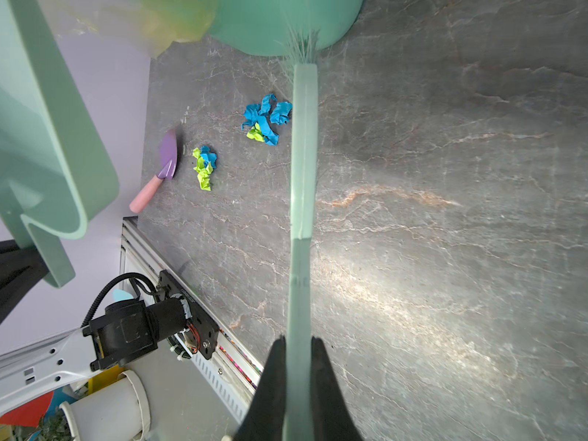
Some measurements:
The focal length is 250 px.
Q: The surface at (187,412) vs the surface at (242,114), which is nearer the lens? Reply in plain English.
A: Between the surface at (187,412) and the surface at (242,114), the one closer to the camera is the surface at (242,114).
Q: The surface at (470,79) vs the surface at (333,300), which is nearer the lens? Reply in plain English.
A: Between the surface at (470,79) and the surface at (333,300), the one closer to the camera is the surface at (470,79).
Q: The surface at (152,255) vs the surface at (505,298), which is nearer the lens? Reply in plain English.
A: Between the surface at (152,255) and the surface at (505,298), the one closer to the camera is the surface at (505,298).
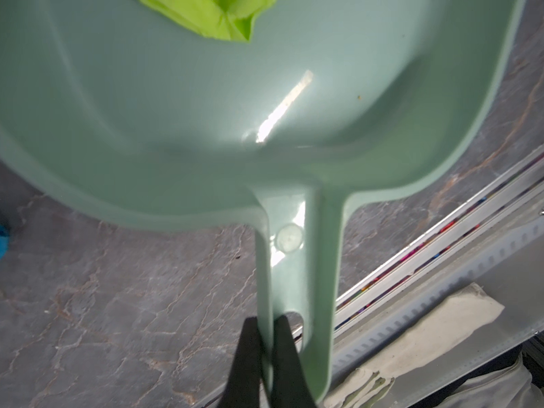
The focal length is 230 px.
Q: The surface at (272,114) vs the surface at (339,393), which is nearer the lens? Reply in plain English.
A: Between the surface at (272,114) and the surface at (339,393), the one closer to the camera is the surface at (272,114).
Q: The surface at (522,365) vs the surface at (293,223), which is nearer the lens? Reply in plain English.
A: Between the surface at (522,365) and the surface at (293,223), the one closer to the camera is the surface at (293,223).
Q: The surface at (115,230) vs the surface at (511,89), which is nearer the lens? Reply in plain English.
A: Between the surface at (115,230) and the surface at (511,89), the one closer to the camera is the surface at (115,230).
